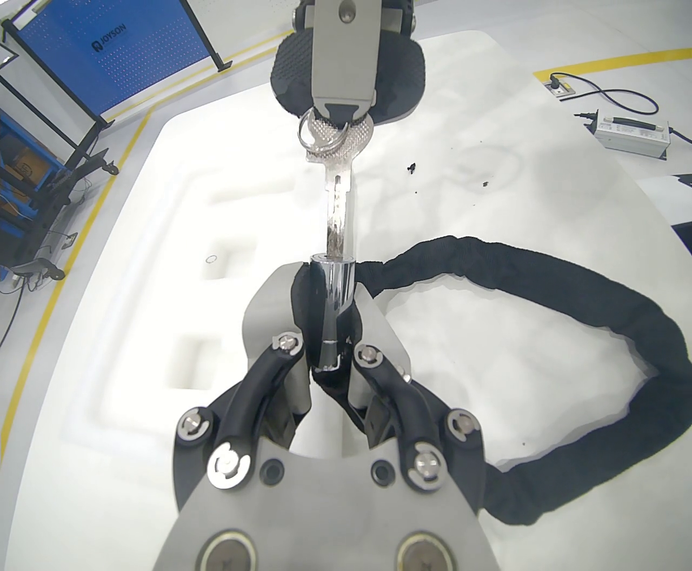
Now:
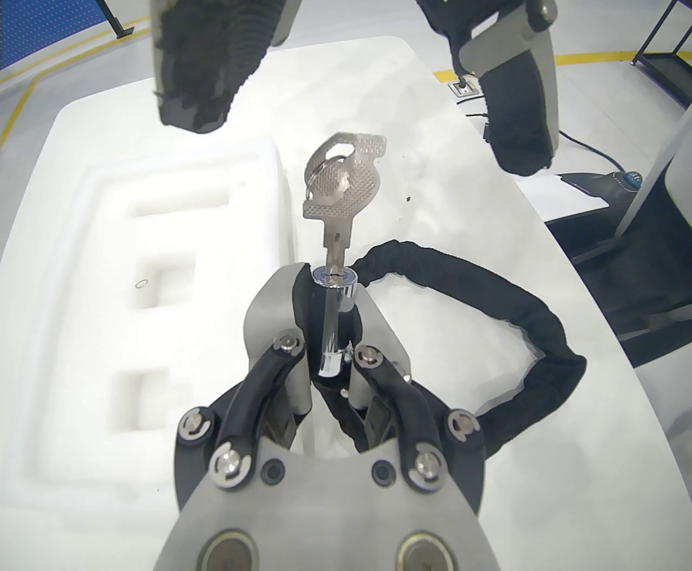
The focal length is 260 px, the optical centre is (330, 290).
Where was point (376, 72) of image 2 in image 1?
[453, 64]
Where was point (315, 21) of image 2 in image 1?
hidden
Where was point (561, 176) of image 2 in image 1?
[679, 177]
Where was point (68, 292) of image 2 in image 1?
[152, 266]
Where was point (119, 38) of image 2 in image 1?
[219, 71]
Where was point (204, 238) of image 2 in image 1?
[268, 221]
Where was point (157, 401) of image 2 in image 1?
[209, 367]
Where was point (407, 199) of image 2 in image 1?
[484, 184]
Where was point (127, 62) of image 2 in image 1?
[225, 91]
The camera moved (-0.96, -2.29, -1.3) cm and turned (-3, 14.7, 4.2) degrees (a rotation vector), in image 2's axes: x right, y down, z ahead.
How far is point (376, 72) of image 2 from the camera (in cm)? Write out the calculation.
In image 1: (453, 64)
Lens distortion: too large to triangulate
Depth by eye: about 37.6 cm
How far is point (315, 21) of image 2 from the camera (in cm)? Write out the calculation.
In image 1: hidden, so can't triangulate
Depth by eye: about 164.3 cm
